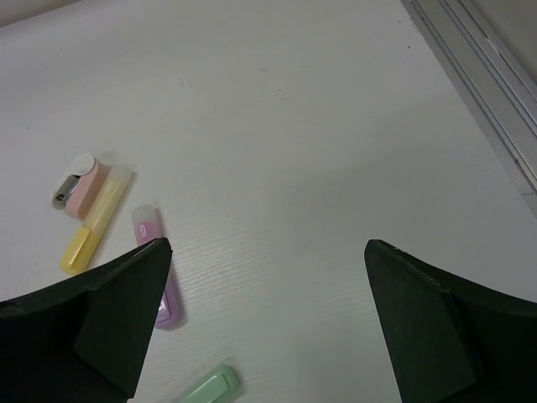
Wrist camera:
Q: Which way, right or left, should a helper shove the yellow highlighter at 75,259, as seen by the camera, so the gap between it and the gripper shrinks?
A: right
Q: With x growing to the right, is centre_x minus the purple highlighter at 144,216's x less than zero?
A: no
